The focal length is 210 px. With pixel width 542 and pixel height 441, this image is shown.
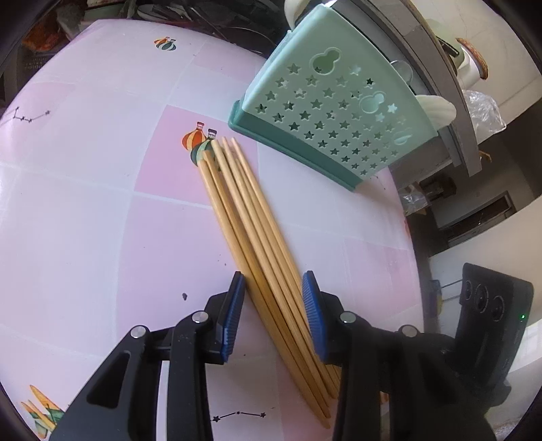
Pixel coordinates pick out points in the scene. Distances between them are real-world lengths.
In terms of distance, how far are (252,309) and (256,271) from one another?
25 mm

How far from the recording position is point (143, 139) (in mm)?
124

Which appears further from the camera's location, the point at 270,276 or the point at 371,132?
the point at 371,132

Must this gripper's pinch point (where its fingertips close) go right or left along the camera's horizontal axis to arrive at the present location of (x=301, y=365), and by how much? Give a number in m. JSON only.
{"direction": "right", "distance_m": 0.021}

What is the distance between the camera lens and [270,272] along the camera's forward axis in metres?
0.139

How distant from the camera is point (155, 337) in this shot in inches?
2.61

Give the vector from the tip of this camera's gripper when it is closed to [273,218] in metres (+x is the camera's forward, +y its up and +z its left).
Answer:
(0.029, 0.042, -0.002)

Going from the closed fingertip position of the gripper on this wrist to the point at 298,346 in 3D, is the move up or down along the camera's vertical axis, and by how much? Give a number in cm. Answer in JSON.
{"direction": "down", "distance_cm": 4.6}

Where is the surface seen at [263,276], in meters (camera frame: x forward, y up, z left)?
(0.137, -0.032, 0.005)

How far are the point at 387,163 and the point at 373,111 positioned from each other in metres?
0.082

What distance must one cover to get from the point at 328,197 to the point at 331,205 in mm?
10

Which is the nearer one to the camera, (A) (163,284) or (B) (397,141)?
(A) (163,284)

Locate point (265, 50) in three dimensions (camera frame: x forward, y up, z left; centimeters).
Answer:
(43.6, 50.9, 1.7)

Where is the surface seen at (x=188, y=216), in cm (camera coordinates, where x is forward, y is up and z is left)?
(12.6, 0.8, 5.3)

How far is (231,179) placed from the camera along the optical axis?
0.154m

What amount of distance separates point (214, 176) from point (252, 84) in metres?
0.104

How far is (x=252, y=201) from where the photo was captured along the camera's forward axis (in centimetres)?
15.7

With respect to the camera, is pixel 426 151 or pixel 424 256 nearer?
pixel 426 151

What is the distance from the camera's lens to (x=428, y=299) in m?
1.803

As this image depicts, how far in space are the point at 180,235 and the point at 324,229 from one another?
13.3 cm

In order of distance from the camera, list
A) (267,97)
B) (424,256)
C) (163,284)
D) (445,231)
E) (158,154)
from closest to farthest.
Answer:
(163,284) → (158,154) → (267,97) → (424,256) → (445,231)

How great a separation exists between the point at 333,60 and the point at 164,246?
0.580 feet

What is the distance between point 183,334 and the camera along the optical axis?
0.064m

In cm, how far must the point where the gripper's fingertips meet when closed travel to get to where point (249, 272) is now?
1.5

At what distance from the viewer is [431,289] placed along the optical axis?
6.289ft

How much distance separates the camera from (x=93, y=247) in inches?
3.30

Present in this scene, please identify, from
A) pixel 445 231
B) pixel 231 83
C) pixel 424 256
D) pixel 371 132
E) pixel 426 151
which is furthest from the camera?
pixel 445 231
